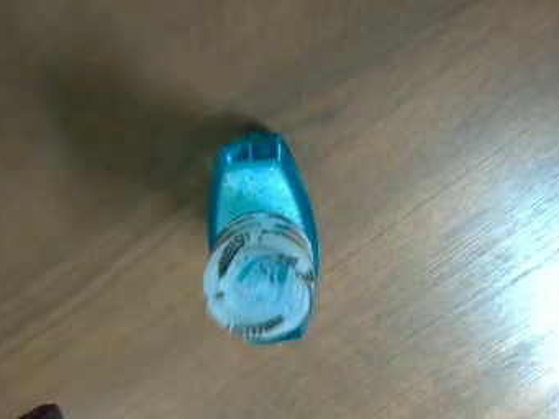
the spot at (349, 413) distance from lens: 13 inches
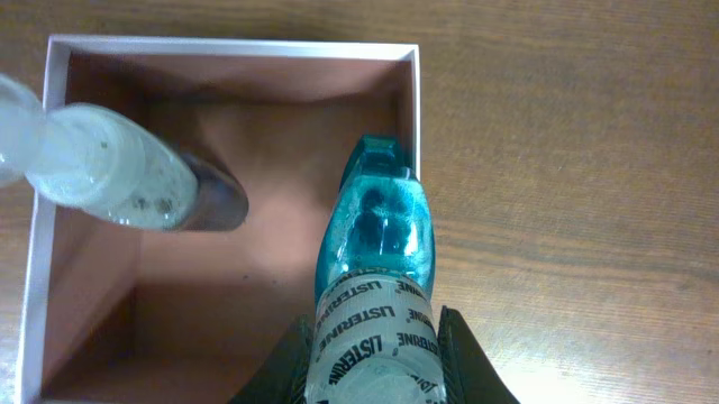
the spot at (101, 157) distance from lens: 6 inches
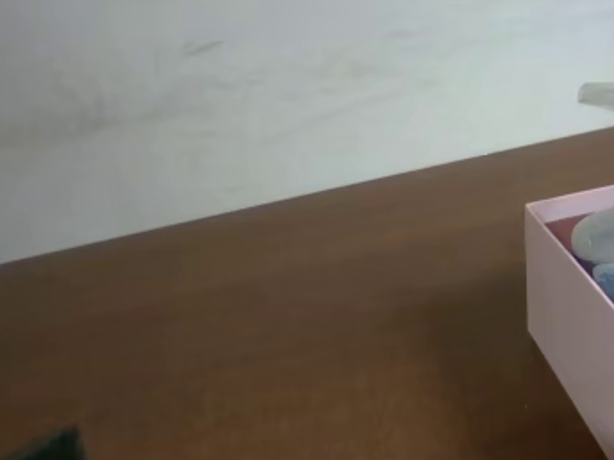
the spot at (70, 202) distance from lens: 24 inches
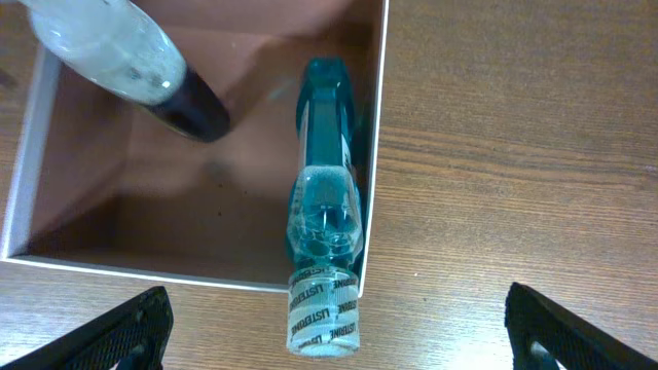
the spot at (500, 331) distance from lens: 10 inches
